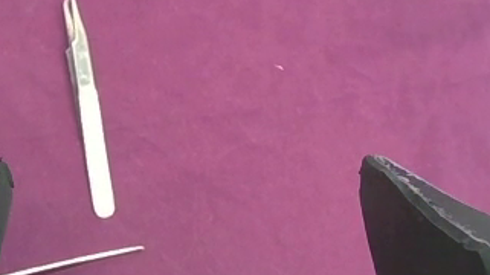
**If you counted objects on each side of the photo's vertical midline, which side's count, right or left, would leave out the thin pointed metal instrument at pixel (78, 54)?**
right

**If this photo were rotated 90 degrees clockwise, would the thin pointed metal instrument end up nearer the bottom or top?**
top

